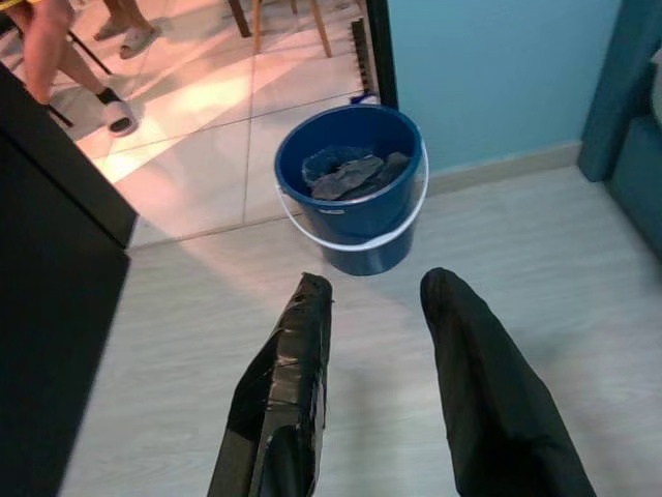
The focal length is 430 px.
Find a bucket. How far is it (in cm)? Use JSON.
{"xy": [364, 235], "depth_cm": 83.9}
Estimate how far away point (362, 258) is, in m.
0.903
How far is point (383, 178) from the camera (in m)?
0.831
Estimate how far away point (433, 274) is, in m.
0.101
